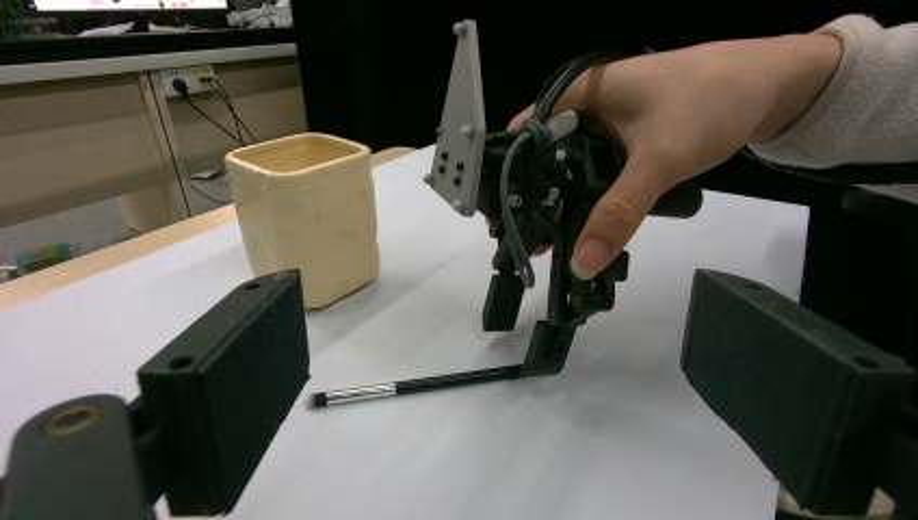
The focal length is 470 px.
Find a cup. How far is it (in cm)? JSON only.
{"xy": [306, 228], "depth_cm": 31.4}
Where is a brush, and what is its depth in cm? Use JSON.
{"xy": [418, 382], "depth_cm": 28.5}
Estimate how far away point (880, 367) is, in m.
0.064
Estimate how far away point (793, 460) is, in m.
0.074
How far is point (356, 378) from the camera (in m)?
0.294
